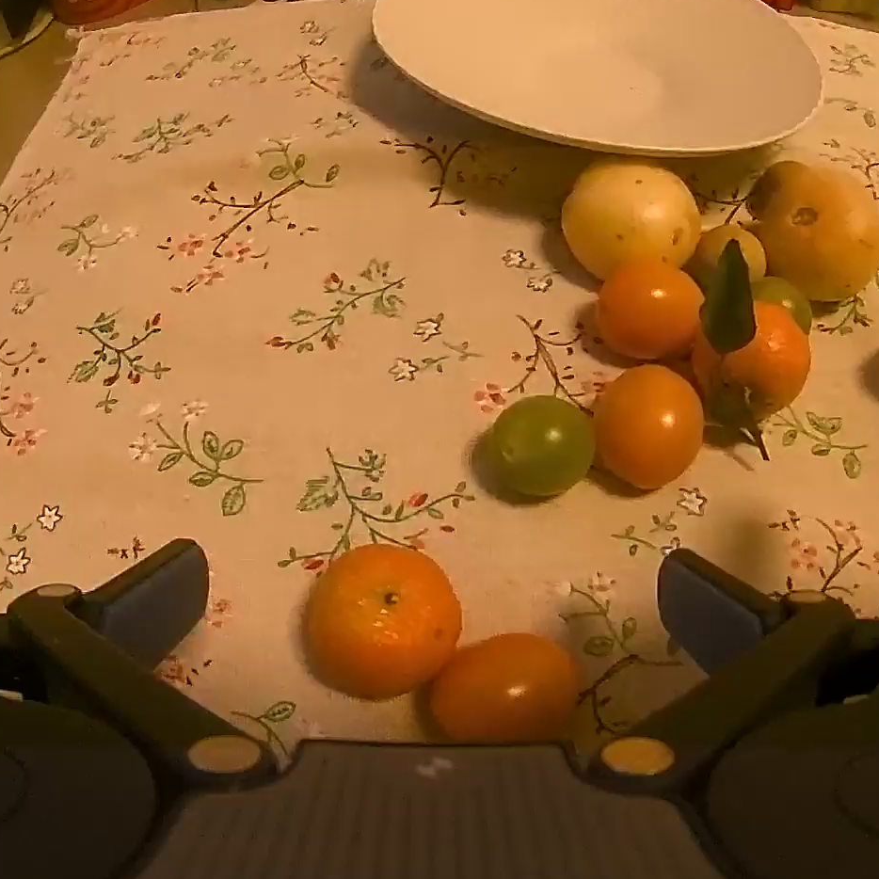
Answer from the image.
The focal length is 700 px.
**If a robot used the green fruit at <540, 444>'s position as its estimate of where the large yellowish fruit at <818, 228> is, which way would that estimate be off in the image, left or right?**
left

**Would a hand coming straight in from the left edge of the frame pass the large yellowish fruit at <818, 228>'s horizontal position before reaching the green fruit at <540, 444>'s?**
no

